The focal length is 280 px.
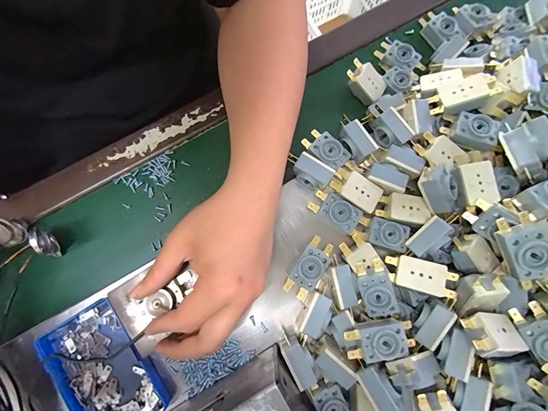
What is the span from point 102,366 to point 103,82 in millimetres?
270

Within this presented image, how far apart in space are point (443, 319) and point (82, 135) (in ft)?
1.262

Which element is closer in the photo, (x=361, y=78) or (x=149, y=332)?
(x=149, y=332)

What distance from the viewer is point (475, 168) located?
0.810 feet

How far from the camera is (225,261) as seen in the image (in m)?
0.202

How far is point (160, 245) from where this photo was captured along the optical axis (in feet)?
0.968

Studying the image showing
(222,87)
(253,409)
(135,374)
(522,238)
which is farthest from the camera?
(222,87)

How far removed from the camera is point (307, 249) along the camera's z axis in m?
0.261

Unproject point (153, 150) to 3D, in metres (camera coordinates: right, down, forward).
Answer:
(-0.134, -0.062, 0.311)

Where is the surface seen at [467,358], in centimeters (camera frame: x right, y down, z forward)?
(15.1, 12.0, 21.8)

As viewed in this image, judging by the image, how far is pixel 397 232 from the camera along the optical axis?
26.2cm

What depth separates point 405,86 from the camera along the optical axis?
1.020 feet

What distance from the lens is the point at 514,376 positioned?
212mm

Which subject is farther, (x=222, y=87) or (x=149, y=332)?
(x=222, y=87)

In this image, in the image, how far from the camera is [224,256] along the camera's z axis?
20.3cm

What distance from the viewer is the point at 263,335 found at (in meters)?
0.264

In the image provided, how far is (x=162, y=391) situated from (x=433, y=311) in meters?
0.249

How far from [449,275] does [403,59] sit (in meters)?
0.239

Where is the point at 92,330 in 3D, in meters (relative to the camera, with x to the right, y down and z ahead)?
(-0.167, 0.115, 0.256)

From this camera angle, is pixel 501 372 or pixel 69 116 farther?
pixel 69 116

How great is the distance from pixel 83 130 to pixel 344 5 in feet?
4.281

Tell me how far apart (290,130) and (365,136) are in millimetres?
73

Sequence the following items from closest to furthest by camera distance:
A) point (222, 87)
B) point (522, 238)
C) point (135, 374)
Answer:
point (522, 238) → point (135, 374) → point (222, 87)
